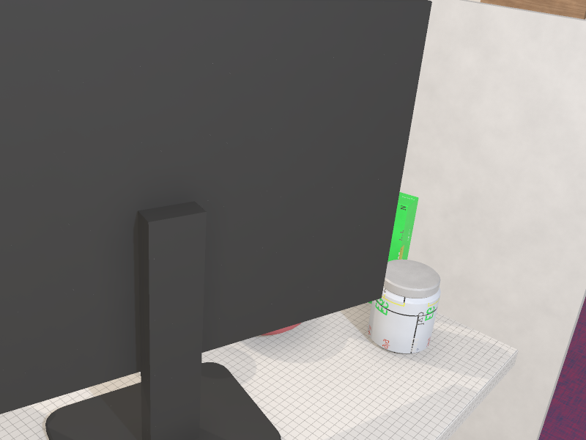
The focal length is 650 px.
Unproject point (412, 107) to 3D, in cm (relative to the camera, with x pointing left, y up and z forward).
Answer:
(-13.1, 12.3, 71.2)

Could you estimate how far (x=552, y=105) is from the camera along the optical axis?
1.071 metres

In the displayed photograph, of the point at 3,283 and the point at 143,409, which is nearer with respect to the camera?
the point at 3,283

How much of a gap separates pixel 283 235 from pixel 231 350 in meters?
0.246

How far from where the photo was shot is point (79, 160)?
52.9cm

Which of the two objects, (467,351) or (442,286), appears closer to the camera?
(467,351)

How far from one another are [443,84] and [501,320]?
0.461m

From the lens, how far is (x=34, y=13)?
46.6cm

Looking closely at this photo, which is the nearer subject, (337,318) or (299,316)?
(299,316)

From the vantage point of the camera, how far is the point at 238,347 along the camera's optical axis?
867 mm

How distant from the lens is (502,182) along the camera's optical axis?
1166 millimetres

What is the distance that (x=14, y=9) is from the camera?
0.458 m

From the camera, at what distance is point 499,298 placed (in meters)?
1.234

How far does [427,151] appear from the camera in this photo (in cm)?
124.5

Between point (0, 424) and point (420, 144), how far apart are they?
2.839ft

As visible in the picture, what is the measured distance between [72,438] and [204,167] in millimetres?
329

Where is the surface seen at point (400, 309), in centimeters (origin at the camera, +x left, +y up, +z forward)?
(-14.1, -11.8, 85.1)
